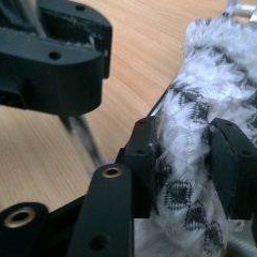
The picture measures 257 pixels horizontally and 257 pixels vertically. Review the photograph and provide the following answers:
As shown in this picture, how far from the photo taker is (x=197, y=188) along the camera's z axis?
77 mm

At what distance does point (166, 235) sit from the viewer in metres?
0.075

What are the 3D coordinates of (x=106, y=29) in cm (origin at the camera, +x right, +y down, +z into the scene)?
(-0.6, -3.0, 7.1)

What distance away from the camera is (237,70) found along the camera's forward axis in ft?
0.319

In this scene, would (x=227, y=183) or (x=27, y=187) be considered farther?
(x=27, y=187)

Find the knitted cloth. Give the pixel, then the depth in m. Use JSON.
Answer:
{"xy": [238, 90], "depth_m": 0.094}

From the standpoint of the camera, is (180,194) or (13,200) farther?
(13,200)

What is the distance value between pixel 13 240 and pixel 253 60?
0.110 metres

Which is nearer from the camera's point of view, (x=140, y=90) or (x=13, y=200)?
(x=13, y=200)

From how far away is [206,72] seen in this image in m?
0.098

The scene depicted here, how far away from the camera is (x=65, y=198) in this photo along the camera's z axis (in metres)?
0.146

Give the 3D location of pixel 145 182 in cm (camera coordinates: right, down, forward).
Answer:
(0.5, 1.7, 7.4)

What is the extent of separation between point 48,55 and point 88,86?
0.51 inches

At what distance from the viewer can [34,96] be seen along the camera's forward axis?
0.235 ft

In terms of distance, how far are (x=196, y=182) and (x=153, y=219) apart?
1.9 centimetres

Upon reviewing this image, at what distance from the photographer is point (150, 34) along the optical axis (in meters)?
0.260

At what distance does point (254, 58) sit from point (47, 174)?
0.459ft

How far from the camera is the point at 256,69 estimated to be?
0.100m
